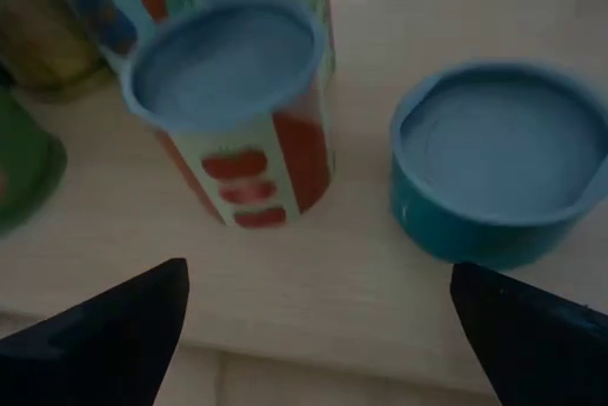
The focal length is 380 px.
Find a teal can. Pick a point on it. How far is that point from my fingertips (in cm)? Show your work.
Where the fingertips would meet: pixel (329, 281), depth ≈ 11.0 cm
Teal can: pixel (503, 153), depth ≈ 12.5 cm
Ahead = object depth − fingertip depth = 12.5 − 11.0 = 1.5 cm
Right of the fingertips ≈ 5.9 cm
Down from the fingertips ≈ -3.9 cm
Straight-line distance = √(ahead² + right² + down²) = √(1.5² + 5.9² + (-3.9)²) = 7.2 cm
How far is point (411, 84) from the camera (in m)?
0.175
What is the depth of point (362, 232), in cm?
14.1
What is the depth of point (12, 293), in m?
0.154
